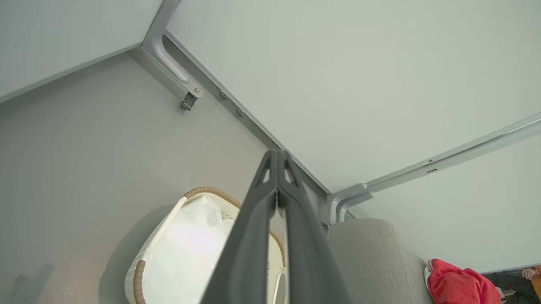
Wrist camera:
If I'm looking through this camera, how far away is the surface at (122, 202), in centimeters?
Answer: 43.1 cm
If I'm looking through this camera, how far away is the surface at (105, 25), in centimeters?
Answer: 37.8 cm
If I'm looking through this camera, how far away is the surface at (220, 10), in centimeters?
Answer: 58.7 cm
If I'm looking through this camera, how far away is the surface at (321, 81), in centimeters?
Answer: 66.0 cm
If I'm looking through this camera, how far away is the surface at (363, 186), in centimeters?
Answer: 88.9 cm
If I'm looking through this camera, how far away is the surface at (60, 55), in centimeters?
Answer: 34.1 cm
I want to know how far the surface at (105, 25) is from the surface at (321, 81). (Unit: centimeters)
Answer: 55.8 cm
